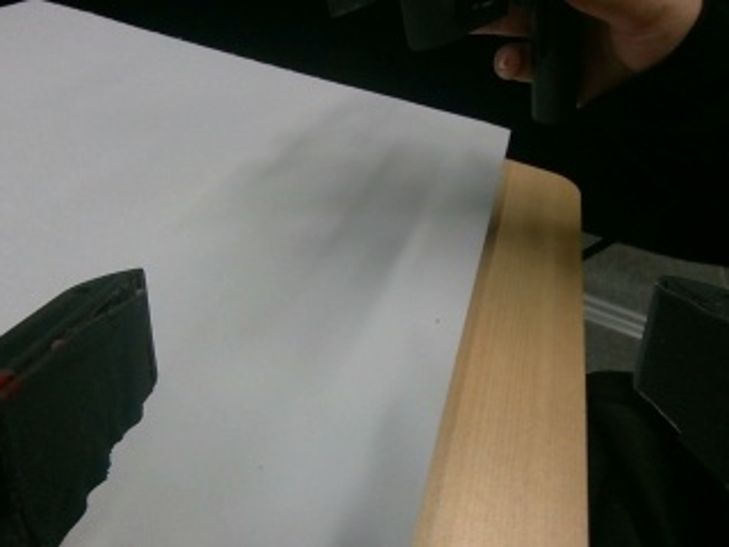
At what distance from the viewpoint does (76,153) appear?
312mm

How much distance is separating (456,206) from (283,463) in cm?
21.8

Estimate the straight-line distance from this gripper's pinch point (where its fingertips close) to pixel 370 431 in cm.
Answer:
10.4

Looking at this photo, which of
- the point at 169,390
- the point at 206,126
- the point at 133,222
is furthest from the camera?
the point at 206,126

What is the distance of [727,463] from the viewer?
71mm

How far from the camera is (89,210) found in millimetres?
273

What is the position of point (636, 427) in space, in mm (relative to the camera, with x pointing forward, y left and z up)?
(245, -133, -75)

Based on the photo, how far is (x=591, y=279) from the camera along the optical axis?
1358mm

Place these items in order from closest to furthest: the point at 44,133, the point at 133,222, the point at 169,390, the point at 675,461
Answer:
the point at 169,390 → the point at 675,461 → the point at 133,222 → the point at 44,133

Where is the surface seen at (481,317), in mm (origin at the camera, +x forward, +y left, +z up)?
(290, -68, -26)

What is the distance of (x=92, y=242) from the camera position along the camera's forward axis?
25.5cm

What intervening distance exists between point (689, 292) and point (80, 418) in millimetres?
92

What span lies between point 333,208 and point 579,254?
184 millimetres

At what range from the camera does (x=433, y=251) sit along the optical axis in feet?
0.981

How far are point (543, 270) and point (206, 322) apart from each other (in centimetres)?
22.5

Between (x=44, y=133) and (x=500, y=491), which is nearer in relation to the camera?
(x=500, y=491)

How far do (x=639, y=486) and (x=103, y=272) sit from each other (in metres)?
0.268

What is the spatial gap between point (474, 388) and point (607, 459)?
68mm

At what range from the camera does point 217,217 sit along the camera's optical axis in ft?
0.947

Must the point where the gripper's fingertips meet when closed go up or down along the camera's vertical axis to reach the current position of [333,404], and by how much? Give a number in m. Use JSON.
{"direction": "down", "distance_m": 0.048}

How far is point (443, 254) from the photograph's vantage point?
299mm

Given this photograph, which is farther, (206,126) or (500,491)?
(206,126)

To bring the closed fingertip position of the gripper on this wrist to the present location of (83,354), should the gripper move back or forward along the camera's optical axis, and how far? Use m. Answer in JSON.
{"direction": "back", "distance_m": 0.049}

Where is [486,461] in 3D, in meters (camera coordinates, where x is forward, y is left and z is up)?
(0.222, -0.054, -0.084)

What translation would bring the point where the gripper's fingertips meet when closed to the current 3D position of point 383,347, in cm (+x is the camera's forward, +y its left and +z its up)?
(12.3, -0.3, -2.8)

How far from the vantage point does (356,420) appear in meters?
0.204

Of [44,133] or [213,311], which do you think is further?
[44,133]
